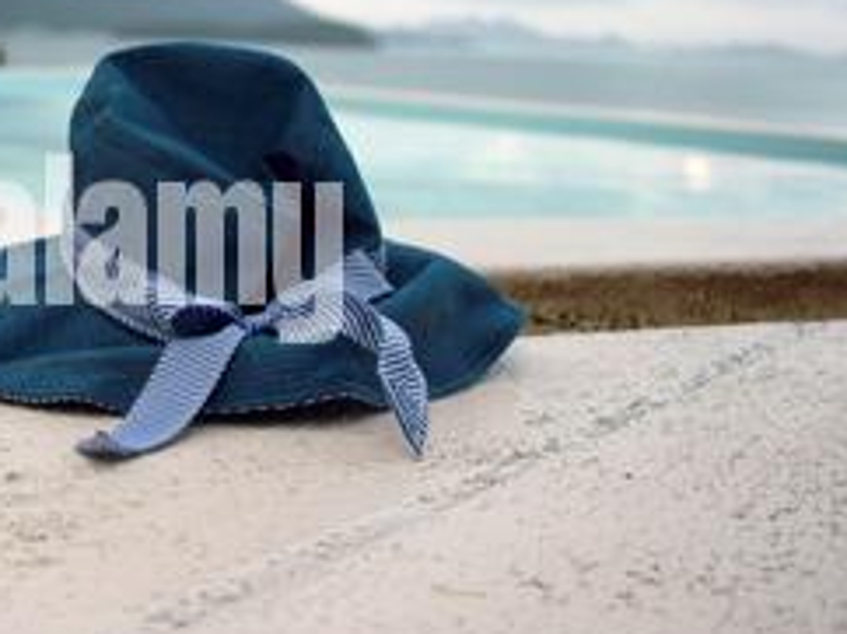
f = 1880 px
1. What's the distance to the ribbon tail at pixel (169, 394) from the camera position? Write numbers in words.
nine hundred eighty-five millimetres
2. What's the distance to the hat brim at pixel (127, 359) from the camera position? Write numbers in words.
one thousand twenty-two millimetres
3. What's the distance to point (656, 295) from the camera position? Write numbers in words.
one thousand three hundred twelve millimetres
